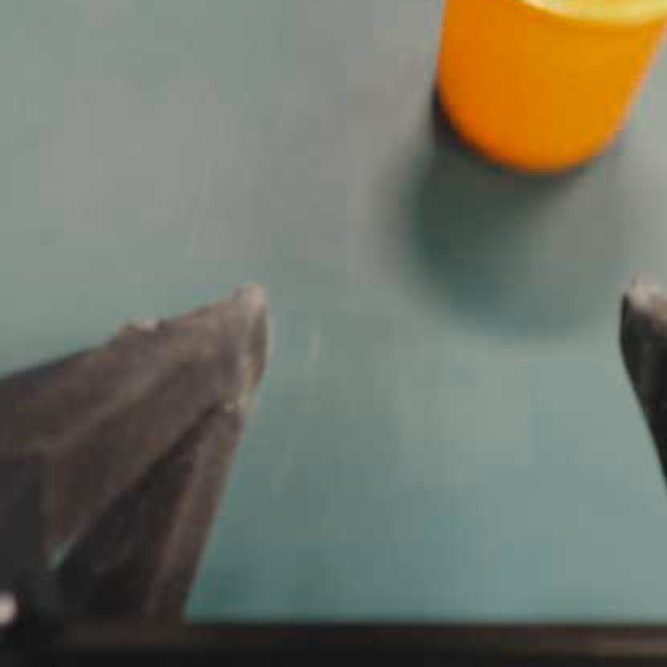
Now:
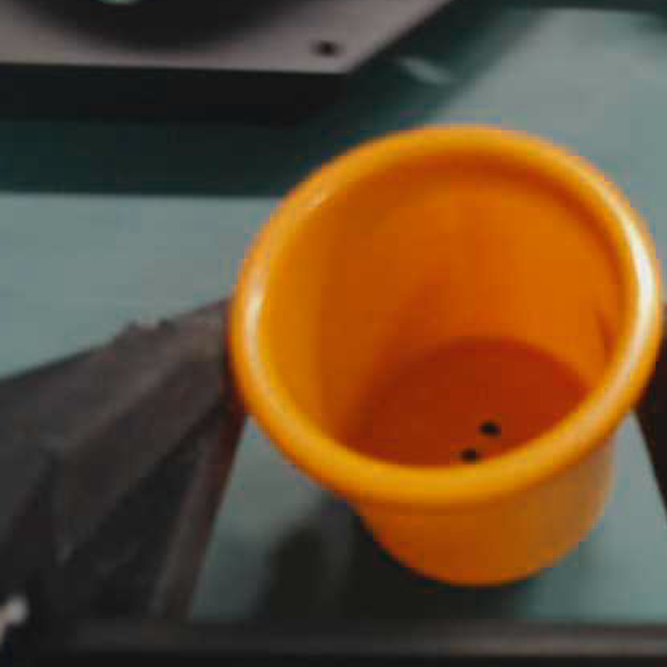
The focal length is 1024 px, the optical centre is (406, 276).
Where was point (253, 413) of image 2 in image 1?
moved
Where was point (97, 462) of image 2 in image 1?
on the gripper
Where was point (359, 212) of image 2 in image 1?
out of view
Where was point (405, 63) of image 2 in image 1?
out of view
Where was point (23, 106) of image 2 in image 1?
out of view
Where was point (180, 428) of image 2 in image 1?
on the gripper
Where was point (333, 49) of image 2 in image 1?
out of view
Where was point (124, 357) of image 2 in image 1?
on the gripper
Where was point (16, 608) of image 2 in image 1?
on the gripper
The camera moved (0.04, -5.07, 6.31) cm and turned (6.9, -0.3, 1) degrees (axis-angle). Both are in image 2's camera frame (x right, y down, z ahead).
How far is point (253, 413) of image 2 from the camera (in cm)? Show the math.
Same point in image 1: it moved, so can't triangulate
Depth by eye ≈ 12.9 cm
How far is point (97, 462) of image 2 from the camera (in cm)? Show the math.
Same point in image 1: it moves with the camera, so can't triangulate
Depth by eye ≈ 9.8 cm
